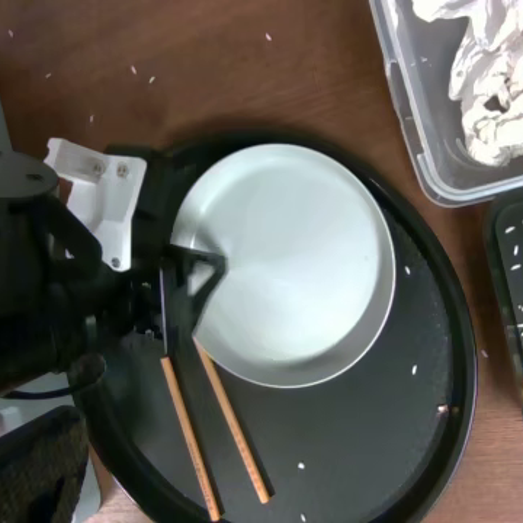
### Check whether the end effector's approach axis comes within 40 mm of the white plate at (278, 209). Reply YES or NO.
NO.

### Quick one: is the wooden chopstick at (204, 356) leftward of the tool tip? Reply YES or NO.
YES.

### What is the remaining forward travel for the fingers to reach the wooden chopstick at (204, 356) in millimetres?
Approximately 263 mm.

